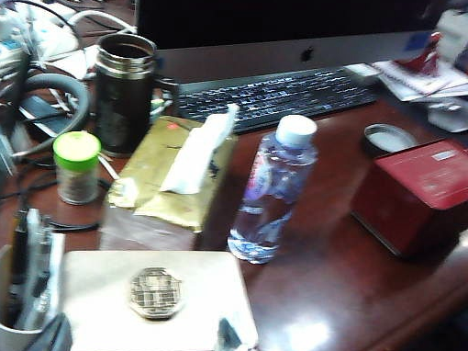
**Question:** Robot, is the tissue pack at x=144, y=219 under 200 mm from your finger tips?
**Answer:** Nope

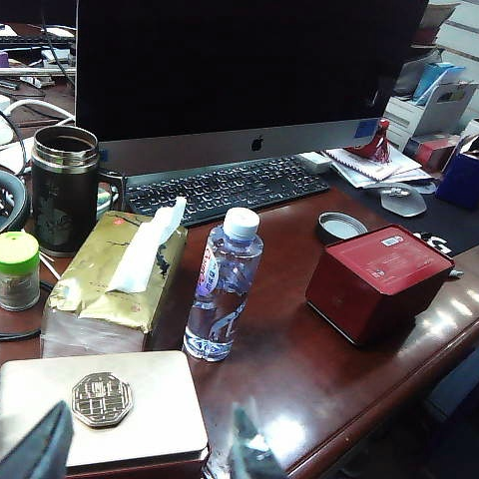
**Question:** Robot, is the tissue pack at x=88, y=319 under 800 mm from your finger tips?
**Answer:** Yep

